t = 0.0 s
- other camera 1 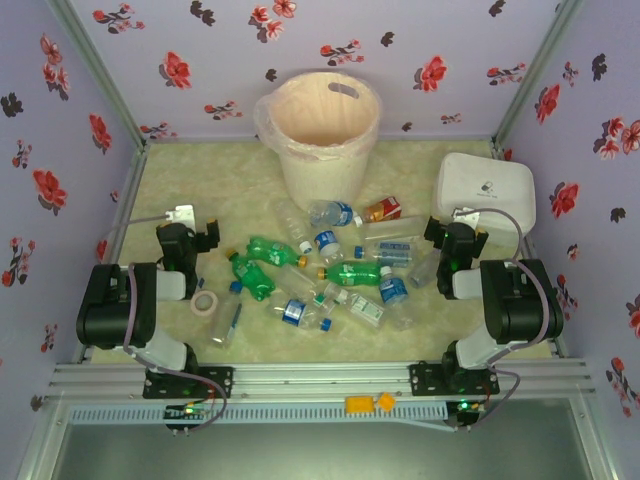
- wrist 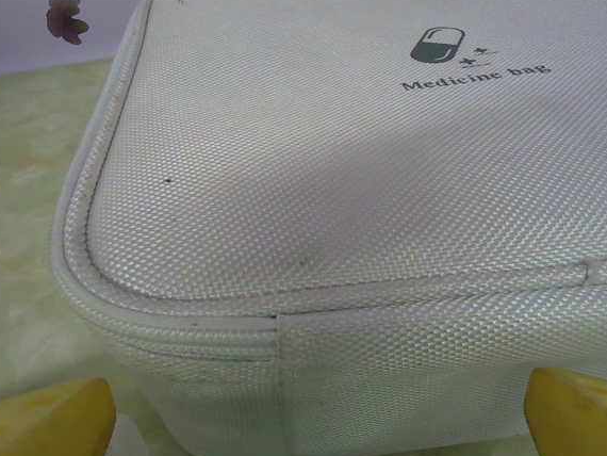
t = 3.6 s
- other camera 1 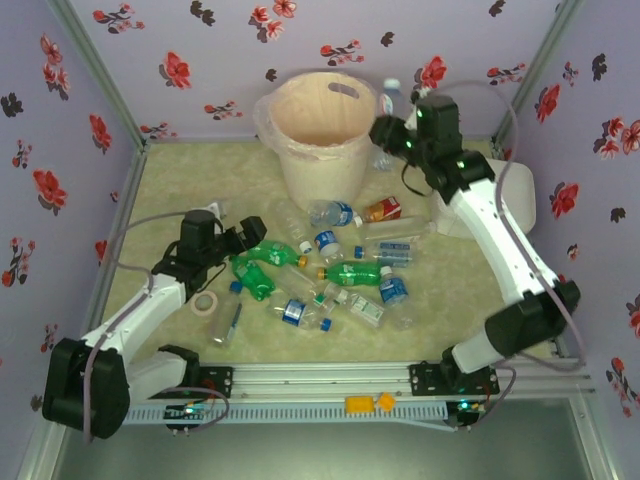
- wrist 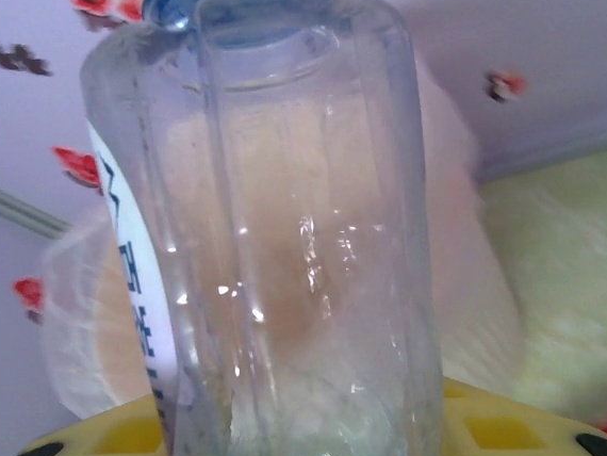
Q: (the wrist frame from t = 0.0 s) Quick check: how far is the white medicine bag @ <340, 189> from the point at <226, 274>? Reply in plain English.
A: The estimated distance from the point at <226, 274> to the white medicine bag @ <340, 189> is 3.7 cm.
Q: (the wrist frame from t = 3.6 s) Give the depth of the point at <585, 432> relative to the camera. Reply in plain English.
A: The depth of the point at <585, 432> is 6.1 cm.
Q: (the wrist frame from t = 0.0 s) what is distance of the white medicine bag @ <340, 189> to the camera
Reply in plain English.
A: The white medicine bag @ <340, 189> has a depth from the camera of 10.7 cm.
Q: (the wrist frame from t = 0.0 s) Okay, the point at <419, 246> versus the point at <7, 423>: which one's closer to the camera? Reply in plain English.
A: Looking at the point at <419, 246> and the point at <7, 423>, the camera sits closer to the point at <7, 423>.
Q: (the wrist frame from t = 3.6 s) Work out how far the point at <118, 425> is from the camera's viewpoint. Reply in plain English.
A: The point at <118, 425> has a depth from the camera of 7.1 cm.
